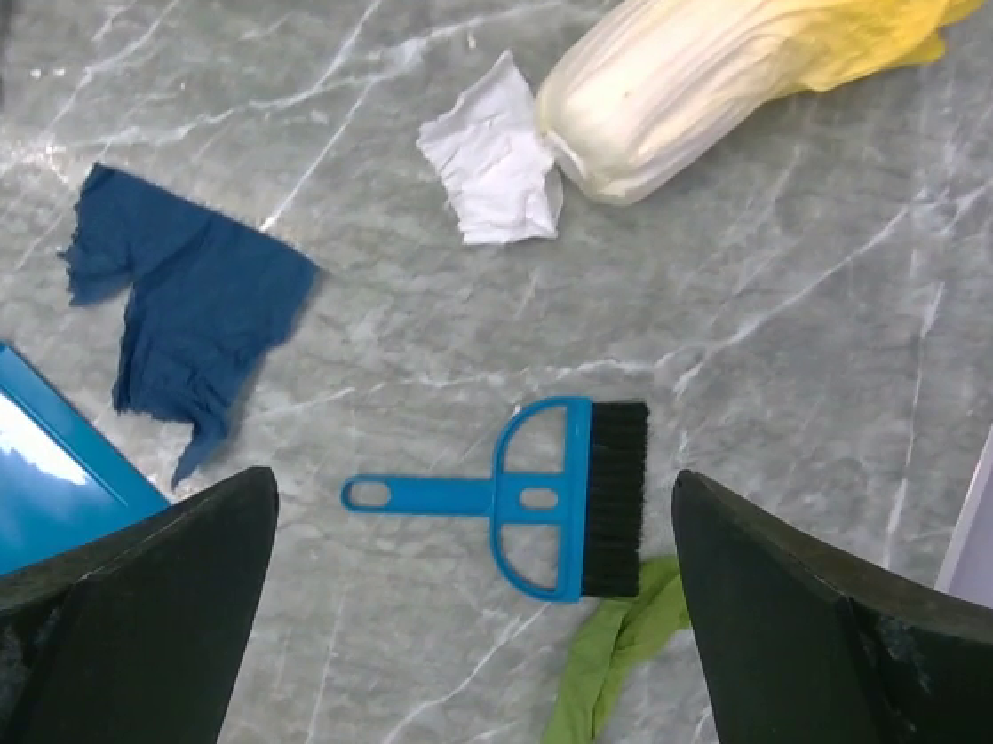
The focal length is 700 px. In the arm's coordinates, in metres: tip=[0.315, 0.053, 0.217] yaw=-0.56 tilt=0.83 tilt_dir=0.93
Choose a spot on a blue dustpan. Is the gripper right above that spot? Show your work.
Blue dustpan: pixel (18, 483)
Spot straight below the gripper: (454, 413)
Offset right in the picture ≈ -0.213 m
Offset up in the picture ≈ -0.033 m
Picture right, in the arm's axes = (cos(yaw), sin(yaw)) = (cos(-0.56), sin(-0.56)) = (0.847, -0.531)
Picture up, in the arm's axes = (-sin(yaw), cos(yaw)) = (0.531, 0.847)
Move = offset right · picture right + offset up · picture up = -0.213 · (0.847, -0.531) + (-0.033) · (0.531, 0.847) = (-0.198, 0.085) m
Goal = tip + move = (0.315, 0.053) + (-0.198, 0.085) = (0.117, 0.138) m
Distance to move = √((-0.198)² + 0.085²) = 0.215 m
Lined up (within 0.02 m)? 0.215 ≥ 0.02, so no
